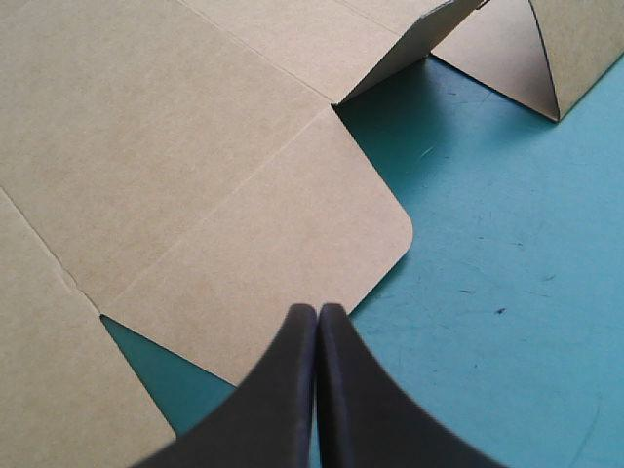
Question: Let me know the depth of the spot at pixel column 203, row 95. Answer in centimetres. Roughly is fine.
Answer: 34 centimetres

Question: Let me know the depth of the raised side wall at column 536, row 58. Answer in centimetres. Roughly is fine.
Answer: 34 centimetres

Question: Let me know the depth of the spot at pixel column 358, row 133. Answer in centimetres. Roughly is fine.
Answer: 32 centimetres

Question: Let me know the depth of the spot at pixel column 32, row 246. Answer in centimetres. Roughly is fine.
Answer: 28 centimetres

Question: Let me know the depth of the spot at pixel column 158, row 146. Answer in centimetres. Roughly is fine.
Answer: 32 centimetres

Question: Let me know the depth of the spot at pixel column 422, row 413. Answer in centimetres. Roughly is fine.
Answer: 7 centimetres

